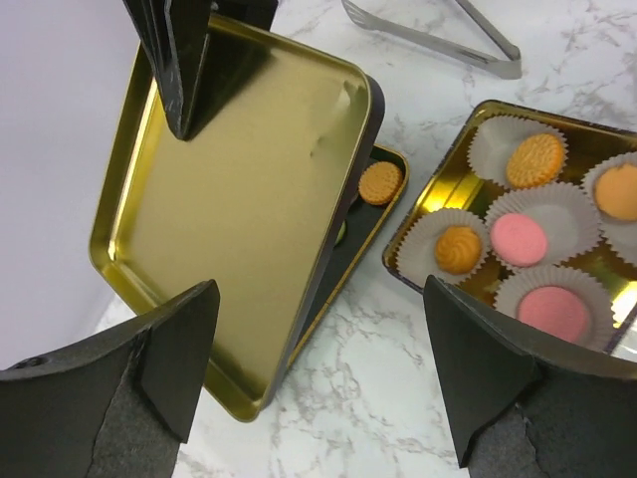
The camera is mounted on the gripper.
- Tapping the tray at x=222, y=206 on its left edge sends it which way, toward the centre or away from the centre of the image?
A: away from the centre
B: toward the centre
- B
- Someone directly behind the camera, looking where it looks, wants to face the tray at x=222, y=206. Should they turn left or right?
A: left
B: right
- A
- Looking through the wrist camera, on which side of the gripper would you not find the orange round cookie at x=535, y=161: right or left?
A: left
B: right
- A
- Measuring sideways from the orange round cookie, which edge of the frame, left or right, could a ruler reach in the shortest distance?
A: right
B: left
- A
